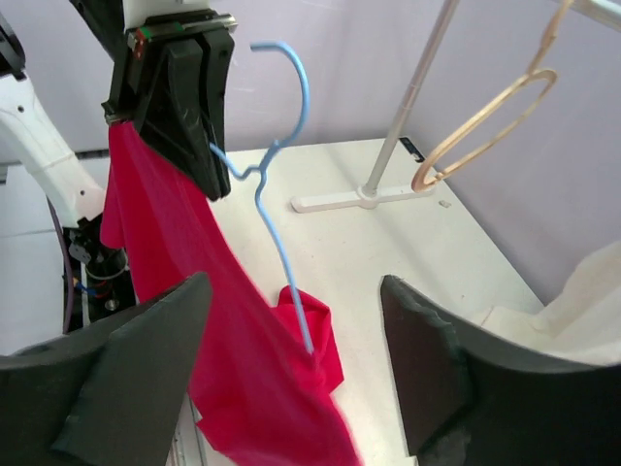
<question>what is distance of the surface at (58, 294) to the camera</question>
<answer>61.5 centimetres.</answer>
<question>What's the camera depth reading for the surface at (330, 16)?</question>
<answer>78.2 centimetres.</answer>
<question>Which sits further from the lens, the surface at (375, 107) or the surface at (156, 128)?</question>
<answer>The surface at (375, 107).</answer>
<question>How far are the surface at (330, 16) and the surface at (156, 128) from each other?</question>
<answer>64.4 centimetres.</answer>
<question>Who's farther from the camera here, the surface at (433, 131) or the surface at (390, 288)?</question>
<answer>The surface at (433, 131).</answer>
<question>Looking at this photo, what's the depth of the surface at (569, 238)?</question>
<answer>73.0 centimetres.</answer>
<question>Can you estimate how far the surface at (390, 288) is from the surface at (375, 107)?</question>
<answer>97.0 centimetres.</answer>
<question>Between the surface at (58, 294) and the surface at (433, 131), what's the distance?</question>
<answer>91.8 centimetres.</answer>
